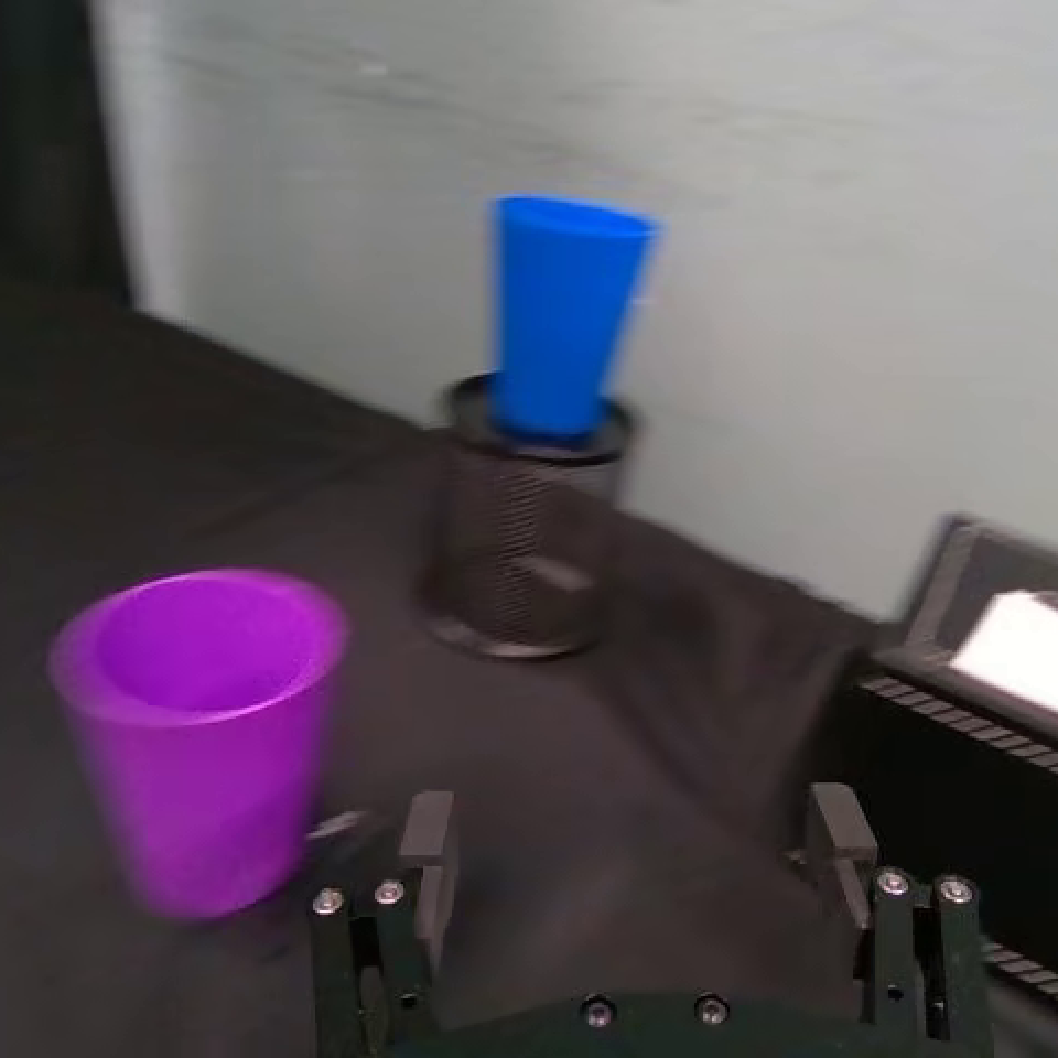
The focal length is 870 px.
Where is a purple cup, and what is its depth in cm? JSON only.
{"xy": [190, 677], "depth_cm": 25.2}
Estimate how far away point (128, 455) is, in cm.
46.8
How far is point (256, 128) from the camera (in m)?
0.930
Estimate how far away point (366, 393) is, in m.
0.990
